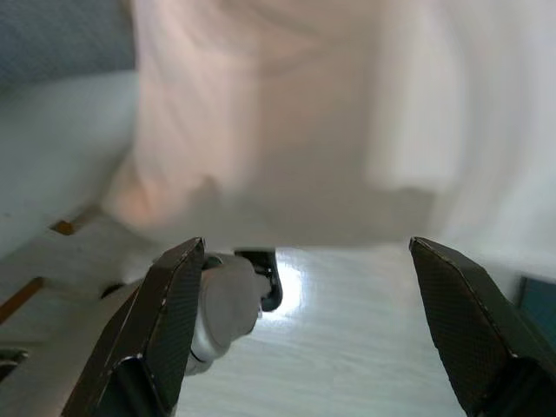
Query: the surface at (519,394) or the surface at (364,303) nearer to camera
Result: Going with the surface at (519,394).
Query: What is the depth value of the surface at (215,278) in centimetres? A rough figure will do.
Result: The surface at (215,278) sits about 29cm away.
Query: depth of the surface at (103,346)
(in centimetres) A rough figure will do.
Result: About 7cm.
